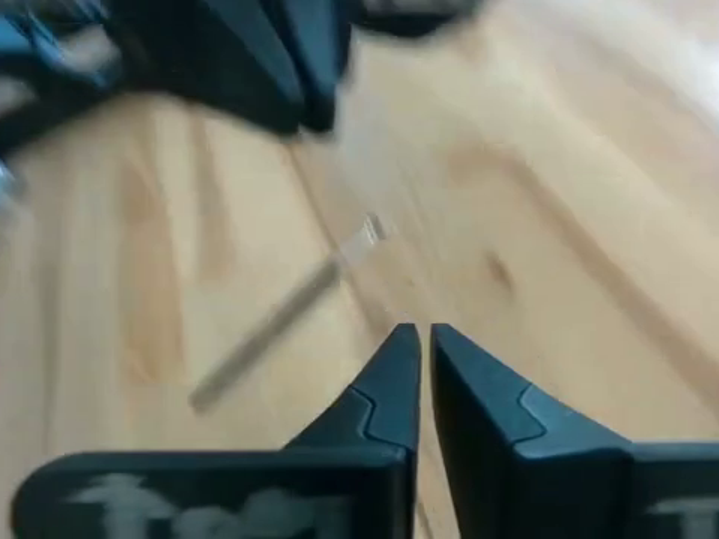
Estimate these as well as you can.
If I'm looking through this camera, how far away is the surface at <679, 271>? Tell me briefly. Maybe 20.8 cm.
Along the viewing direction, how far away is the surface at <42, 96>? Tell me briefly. Somewhere near 47.5 cm.
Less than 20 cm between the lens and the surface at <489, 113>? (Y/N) N
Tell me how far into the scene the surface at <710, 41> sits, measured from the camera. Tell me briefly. It's about 27.5 cm away.
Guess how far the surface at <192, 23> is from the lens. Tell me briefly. I'd say 13.1 cm.
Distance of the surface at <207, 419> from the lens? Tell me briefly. I'd estimate 24.8 cm.
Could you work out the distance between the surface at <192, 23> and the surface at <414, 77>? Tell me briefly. approx 24.6 cm
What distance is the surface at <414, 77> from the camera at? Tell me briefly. 35.0 cm.
